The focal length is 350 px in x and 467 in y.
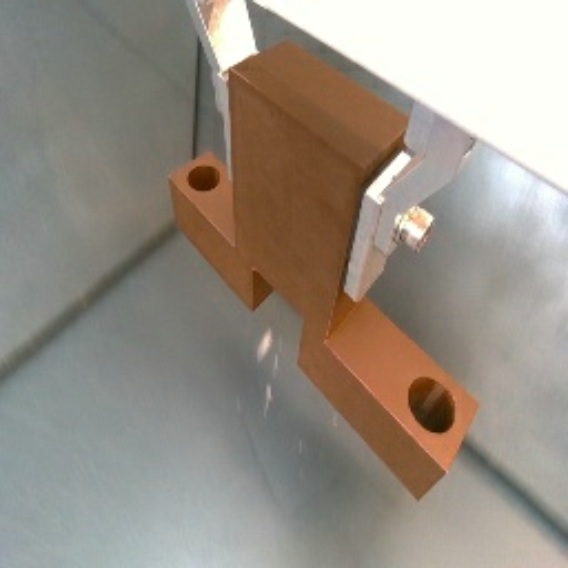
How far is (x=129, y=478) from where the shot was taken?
0.200 meters

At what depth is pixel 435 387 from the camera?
159mm

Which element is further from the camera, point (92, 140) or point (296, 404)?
point (92, 140)

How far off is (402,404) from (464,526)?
88 mm

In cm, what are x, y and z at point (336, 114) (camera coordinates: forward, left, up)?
(12.1, -2.1, 4.5)

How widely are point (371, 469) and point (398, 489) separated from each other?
0.016 metres

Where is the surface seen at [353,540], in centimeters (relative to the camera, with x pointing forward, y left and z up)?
(18.5, -4.1, -10.2)

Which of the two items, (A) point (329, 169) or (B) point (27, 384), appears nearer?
(A) point (329, 169)

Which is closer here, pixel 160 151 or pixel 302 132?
pixel 302 132

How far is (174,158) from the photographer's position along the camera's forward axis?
0.297 metres

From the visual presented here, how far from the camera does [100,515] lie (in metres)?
0.190

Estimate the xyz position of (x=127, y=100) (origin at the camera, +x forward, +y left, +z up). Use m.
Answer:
(0.274, 0.119, 0.111)

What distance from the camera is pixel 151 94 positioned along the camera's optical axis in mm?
286

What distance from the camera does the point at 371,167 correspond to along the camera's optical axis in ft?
0.361

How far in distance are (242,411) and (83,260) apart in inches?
5.73

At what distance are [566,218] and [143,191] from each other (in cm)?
28.4

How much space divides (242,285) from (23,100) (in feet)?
0.602

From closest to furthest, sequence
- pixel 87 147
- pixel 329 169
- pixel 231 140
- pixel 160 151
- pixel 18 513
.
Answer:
pixel 329 169, pixel 231 140, pixel 18 513, pixel 87 147, pixel 160 151

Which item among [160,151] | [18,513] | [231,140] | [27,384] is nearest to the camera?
[231,140]

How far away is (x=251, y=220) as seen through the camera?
6.47 inches

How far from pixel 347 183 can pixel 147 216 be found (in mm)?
214

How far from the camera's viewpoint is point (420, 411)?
6.79 inches

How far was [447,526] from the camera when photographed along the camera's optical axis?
189 millimetres
